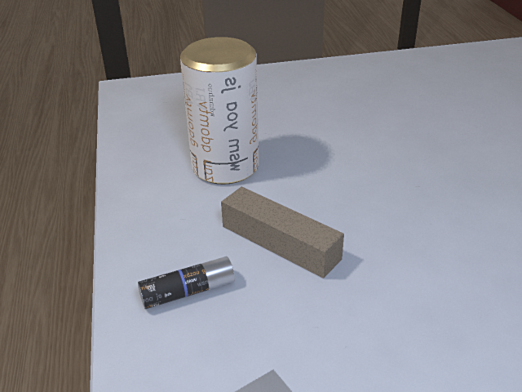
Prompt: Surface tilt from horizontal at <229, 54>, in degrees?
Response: 0

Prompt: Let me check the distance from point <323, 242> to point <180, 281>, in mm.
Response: 111

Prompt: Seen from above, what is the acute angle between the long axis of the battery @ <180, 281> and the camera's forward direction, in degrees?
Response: 68

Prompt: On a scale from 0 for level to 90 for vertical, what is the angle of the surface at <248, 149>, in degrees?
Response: 90

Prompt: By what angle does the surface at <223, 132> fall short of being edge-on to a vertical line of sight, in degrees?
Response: 0

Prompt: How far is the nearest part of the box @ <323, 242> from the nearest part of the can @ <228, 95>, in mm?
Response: 40

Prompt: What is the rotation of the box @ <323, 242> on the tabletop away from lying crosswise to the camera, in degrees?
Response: 38

